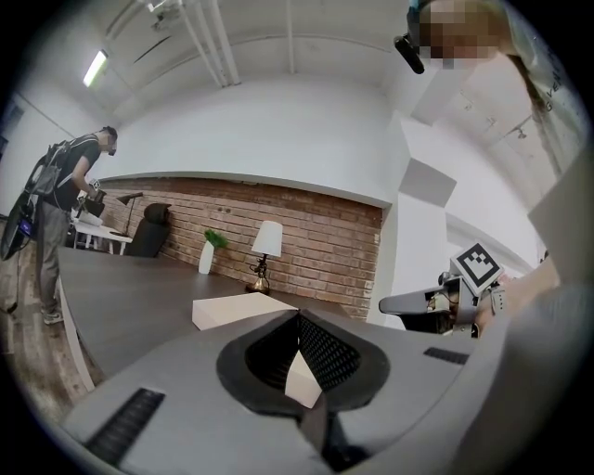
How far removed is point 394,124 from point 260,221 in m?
1.24

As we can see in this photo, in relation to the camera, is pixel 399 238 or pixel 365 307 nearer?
pixel 399 238

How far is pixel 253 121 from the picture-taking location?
95.0 centimetres

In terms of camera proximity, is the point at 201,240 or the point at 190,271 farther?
the point at 201,240

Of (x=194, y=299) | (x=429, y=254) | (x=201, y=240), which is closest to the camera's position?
(x=194, y=299)

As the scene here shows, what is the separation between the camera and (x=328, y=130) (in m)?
0.90

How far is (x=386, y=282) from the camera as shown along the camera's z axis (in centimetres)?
71.2

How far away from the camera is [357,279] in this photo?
0.85m

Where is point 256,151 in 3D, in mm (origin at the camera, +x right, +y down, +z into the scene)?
(-301, -613, 883)

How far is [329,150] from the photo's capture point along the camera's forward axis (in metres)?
0.87

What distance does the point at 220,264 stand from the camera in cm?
88.9

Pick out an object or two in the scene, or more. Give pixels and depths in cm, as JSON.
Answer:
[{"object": "box", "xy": [236, 309], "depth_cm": 30.8}]

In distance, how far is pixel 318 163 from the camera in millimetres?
849

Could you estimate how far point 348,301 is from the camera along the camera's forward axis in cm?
82.6

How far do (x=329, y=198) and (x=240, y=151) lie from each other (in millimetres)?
740

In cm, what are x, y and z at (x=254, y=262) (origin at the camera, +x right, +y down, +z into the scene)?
(-29.0, 16.0, 88.8)

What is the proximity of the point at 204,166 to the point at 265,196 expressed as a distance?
1.799 feet

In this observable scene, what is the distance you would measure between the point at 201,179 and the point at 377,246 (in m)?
1.50
